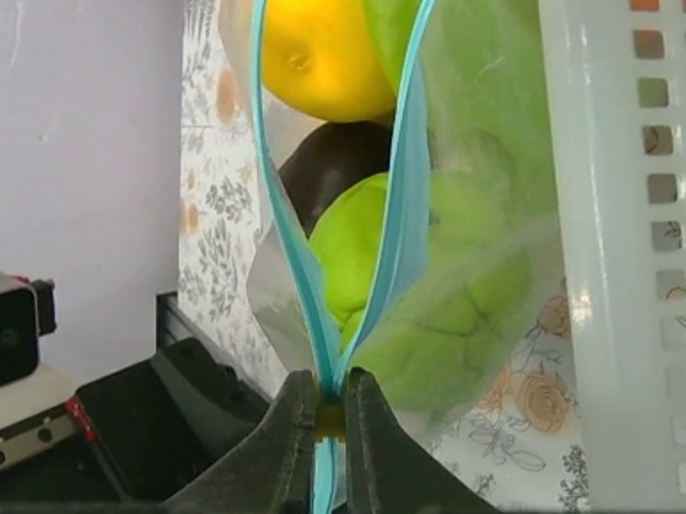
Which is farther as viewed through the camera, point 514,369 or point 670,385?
point 514,369

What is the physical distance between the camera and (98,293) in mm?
740

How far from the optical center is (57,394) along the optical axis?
0.905 ft

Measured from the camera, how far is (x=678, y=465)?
5.71 inches

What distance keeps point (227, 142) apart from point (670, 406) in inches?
19.78

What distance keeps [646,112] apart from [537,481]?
0.205m

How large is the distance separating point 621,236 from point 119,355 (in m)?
0.703

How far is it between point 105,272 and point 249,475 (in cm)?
69.4

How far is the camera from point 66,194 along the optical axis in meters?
0.700

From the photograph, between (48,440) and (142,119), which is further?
(142,119)

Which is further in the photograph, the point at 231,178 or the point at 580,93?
the point at 231,178

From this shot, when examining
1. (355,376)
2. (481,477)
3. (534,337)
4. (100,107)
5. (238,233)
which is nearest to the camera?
(355,376)

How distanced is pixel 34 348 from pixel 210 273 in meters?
0.379

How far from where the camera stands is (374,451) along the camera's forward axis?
9.7 cm

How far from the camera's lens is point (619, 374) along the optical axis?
145 mm

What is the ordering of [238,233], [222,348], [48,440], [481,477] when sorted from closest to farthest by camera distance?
[48,440], [481,477], [238,233], [222,348]

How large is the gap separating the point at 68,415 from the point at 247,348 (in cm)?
31.9

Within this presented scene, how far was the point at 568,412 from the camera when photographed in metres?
0.290

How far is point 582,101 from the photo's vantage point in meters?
0.150

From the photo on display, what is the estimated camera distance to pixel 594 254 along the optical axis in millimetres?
148

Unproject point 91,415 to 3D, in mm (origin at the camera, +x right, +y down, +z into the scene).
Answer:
(-97, 61, 263)

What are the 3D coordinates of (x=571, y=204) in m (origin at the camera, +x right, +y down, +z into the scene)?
(0.050, -0.011, 0.152)

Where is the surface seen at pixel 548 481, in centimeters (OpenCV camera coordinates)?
(9.0, 9.9, 30.1)
